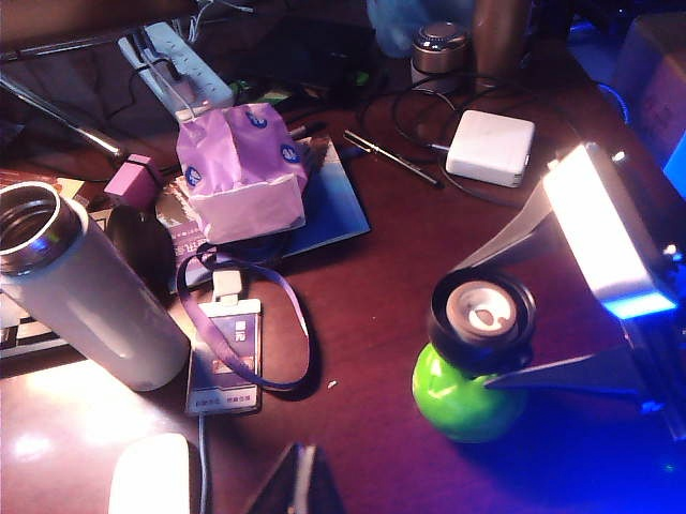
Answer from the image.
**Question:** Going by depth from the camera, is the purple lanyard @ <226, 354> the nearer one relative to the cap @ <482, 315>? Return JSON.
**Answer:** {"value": false}

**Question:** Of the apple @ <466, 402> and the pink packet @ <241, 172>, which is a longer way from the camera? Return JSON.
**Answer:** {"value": "pink packet"}

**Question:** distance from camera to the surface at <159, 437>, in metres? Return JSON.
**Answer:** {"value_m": 0.391}

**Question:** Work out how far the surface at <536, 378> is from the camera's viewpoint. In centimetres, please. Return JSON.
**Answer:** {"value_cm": 27.0}

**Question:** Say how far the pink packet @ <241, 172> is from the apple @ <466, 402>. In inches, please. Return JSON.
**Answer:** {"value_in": 10.6}

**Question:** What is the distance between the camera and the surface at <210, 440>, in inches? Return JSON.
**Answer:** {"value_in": 15.5}

